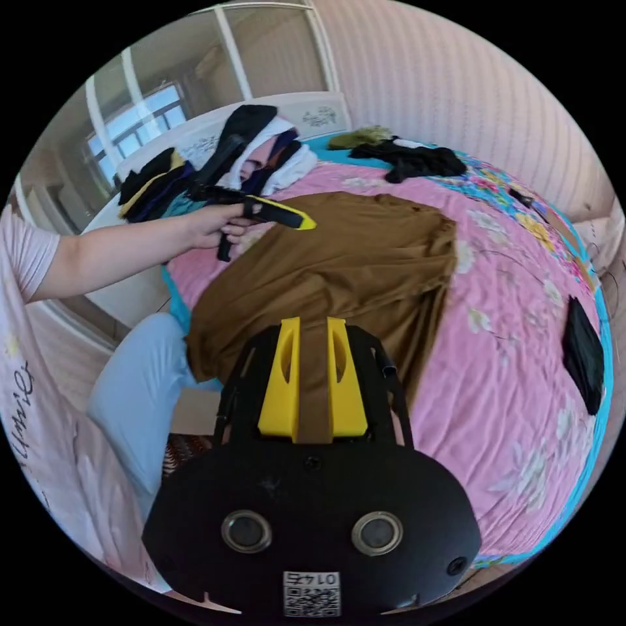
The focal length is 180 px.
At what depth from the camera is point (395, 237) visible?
33.9 cm

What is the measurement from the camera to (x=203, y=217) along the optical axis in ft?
0.695

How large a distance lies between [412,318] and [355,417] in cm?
23.0

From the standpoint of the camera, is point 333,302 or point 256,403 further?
point 333,302

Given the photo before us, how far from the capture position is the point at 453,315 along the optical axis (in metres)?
0.231

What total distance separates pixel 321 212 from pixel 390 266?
9.41 inches

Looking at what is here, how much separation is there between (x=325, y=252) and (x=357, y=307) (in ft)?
0.455

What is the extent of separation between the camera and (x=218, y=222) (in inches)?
8.78

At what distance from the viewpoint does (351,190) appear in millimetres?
465

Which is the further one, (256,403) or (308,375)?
(308,375)

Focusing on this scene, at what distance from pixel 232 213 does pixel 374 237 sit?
0.903 feet

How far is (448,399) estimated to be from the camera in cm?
18.0

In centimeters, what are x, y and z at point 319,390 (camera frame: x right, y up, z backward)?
(0.7, -9.2, -22.5)

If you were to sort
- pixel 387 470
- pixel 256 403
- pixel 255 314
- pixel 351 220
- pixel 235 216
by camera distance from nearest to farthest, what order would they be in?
pixel 387 470 → pixel 256 403 → pixel 235 216 → pixel 255 314 → pixel 351 220

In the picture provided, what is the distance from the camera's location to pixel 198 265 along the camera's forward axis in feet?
1.344

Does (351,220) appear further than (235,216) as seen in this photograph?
Yes

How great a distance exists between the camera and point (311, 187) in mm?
513

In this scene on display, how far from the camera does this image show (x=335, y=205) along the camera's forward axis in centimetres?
42.3

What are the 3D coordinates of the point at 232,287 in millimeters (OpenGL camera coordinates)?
(-161, 63, -338)

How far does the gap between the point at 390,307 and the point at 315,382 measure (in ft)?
0.515

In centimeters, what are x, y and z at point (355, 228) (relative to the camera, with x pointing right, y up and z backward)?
(9.3, 19.9, -36.8)

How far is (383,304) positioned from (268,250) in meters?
0.258

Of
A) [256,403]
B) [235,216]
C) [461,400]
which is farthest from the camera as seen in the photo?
[235,216]
